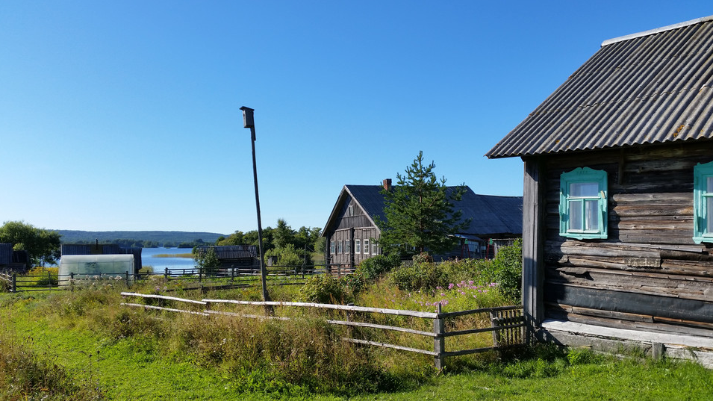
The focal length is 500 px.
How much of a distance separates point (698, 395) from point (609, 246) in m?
3.39

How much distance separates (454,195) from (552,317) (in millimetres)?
17251

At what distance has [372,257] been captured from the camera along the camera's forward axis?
2260 cm

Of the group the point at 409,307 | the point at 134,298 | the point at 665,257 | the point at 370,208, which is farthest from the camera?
the point at 370,208

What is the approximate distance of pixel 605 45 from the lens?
13.9 metres

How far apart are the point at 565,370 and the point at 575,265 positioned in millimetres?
2452

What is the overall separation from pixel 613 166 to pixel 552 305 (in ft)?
10.5

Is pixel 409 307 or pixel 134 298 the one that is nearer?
pixel 409 307

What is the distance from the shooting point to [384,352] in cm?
941

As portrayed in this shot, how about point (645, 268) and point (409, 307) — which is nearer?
point (645, 268)

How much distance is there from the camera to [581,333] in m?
9.91

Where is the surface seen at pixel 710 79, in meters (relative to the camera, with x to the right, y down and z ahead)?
(7.07, -2.42, 10.04)

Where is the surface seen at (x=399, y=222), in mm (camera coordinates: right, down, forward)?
(2357, 1185, 27257)

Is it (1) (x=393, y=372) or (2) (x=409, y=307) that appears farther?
(2) (x=409, y=307)

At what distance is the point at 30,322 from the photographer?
609 inches

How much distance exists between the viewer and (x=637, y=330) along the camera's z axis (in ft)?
31.6

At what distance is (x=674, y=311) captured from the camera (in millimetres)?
9232

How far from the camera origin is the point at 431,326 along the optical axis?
11.0 metres

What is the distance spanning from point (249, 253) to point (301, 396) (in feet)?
154

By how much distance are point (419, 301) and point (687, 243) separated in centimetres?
621

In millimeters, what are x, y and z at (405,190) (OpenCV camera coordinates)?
(2651, -566, 27362)

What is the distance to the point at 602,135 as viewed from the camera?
987 cm

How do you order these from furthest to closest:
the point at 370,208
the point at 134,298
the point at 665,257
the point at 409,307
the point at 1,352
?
the point at 370,208, the point at 134,298, the point at 409,307, the point at 665,257, the point at 1,352
